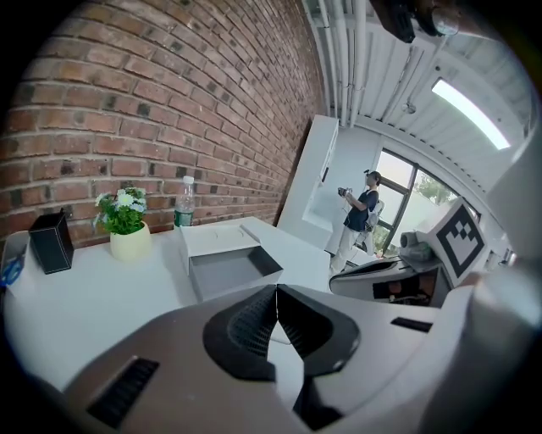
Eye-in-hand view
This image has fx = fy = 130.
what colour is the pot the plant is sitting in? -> the pot is a pale yellow or cream colour.
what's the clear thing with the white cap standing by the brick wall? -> it's a plastic bottle.
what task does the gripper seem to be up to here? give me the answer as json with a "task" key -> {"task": "reaching toward an open box on a white table"}
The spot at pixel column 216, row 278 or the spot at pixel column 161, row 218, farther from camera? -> The spot at pixel column 161, row 218
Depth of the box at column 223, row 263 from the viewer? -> 35.8 cm
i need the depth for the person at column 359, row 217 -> 149.4 cm
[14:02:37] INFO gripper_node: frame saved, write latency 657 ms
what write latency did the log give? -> 657 ms
